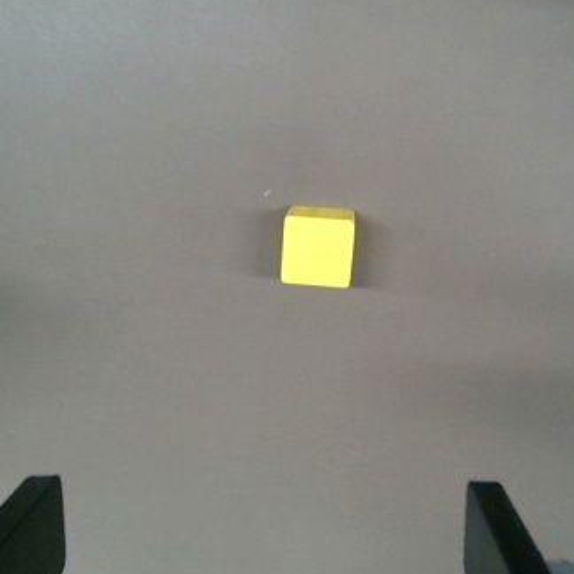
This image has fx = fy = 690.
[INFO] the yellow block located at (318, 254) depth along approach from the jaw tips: 32.4 cm
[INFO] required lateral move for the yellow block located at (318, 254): right
